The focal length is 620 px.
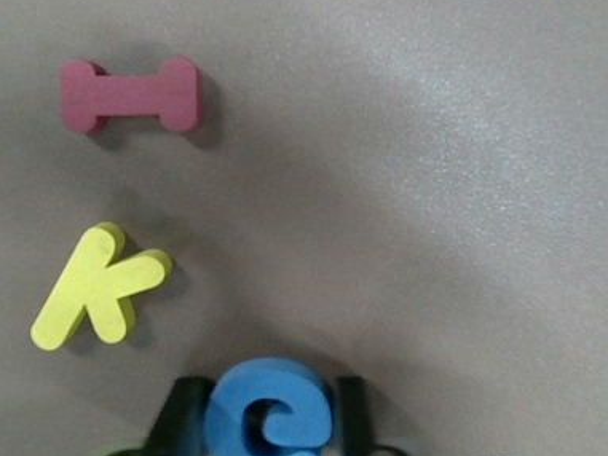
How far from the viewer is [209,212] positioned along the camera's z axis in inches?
5.75

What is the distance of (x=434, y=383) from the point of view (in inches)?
5.96

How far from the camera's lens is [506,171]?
0.466 feet

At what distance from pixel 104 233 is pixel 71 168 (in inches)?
0.72

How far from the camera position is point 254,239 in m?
0.147

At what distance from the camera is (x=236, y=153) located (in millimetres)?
144

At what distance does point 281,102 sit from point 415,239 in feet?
0.147

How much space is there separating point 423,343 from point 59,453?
0.093m

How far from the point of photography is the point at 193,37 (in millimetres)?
139

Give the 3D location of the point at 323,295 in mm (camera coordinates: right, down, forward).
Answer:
(5, 16, 148)

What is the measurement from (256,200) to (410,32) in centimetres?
5.2

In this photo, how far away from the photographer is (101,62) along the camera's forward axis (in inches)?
5.53

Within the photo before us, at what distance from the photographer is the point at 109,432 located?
155 mm

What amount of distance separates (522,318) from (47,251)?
0.376 ft

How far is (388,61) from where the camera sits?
139 millimetres

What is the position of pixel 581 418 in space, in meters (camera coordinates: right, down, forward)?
(0.067, 0.046, 0.152)

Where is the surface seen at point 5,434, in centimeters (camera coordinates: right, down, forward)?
(-7.4, 5.1, 15.6)
